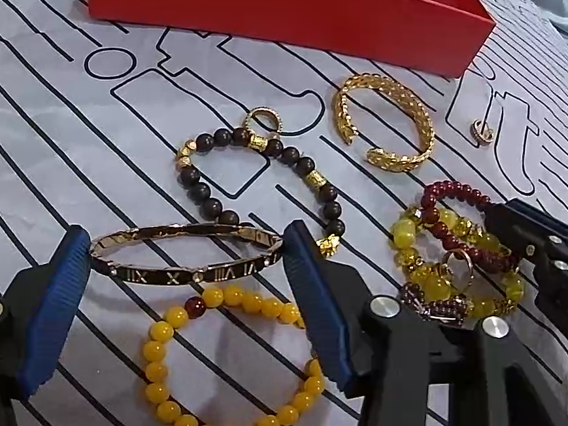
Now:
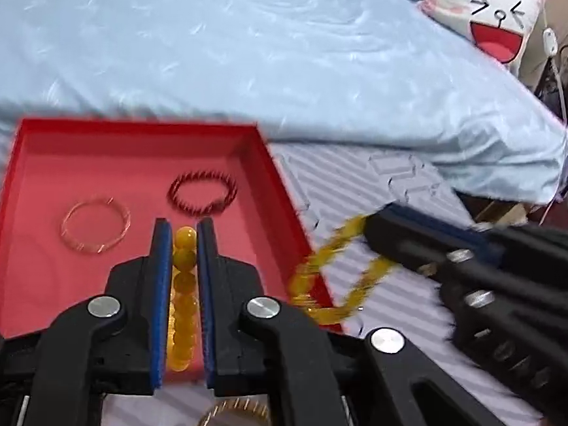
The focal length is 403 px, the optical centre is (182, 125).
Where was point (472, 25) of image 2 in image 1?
out of view
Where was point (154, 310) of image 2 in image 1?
on the gripper
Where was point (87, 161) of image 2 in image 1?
out of view
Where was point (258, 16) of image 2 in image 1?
out of view
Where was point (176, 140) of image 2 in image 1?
out of view
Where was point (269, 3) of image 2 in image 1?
out of view
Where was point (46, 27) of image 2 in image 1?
out of view
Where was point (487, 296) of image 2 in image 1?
on the gripper
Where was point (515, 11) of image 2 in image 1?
out of view
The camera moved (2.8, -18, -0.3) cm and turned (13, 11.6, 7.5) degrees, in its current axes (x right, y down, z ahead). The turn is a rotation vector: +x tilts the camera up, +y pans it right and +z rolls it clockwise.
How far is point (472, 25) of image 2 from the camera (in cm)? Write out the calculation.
In image 1: out of view, so can't triangulate
Depth ~ 93.1 cm
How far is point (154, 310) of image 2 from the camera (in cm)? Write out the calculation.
In image 1: it moves with the camera, so can't triangulate
Depth ~ 7.5 cm
